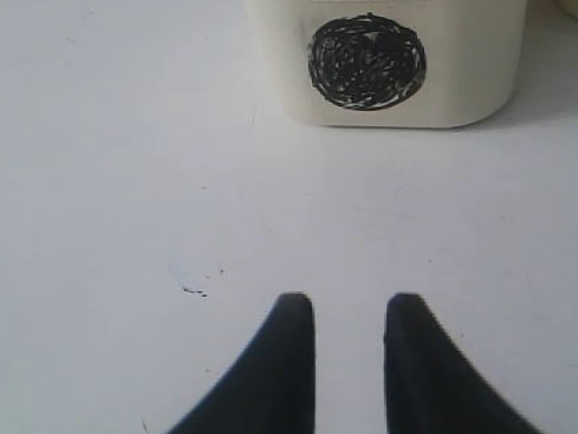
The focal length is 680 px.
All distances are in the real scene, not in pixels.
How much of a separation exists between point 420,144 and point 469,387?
0.349 m

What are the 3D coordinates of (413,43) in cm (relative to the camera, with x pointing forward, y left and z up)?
(37.2, -7.0, 9.7)

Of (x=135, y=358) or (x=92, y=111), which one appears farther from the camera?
(x=92, y=111)

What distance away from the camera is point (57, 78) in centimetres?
55.4

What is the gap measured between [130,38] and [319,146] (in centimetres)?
24.4

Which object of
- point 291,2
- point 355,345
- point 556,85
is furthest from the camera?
point 556,85

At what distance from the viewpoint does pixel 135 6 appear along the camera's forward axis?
640mm

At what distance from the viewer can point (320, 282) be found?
1.154 ft

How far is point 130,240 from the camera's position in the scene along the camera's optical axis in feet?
1.307

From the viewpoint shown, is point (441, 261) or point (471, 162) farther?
point (471, 162)

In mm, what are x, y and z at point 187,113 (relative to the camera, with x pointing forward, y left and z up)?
(490, 72, 74)

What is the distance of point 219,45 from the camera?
56.0cm

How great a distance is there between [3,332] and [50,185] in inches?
4.62

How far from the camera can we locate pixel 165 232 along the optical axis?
0.399 metres

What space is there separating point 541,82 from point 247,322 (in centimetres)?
26.5

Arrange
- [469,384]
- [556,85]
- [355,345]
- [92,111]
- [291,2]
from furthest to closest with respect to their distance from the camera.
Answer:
[92,111]
[556,85]
[291,2]
[355,345]
[469,384]

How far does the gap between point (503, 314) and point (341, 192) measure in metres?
0.124

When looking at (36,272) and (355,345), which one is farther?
(36,272)

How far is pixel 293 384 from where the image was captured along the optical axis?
0.090 meters

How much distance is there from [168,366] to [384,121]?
19.9 centimetres

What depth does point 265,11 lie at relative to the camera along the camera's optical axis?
1.249 feet

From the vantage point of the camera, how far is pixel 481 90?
40.1 centimetres

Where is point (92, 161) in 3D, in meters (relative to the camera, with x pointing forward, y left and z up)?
(0.462, 0.130, 0.037)
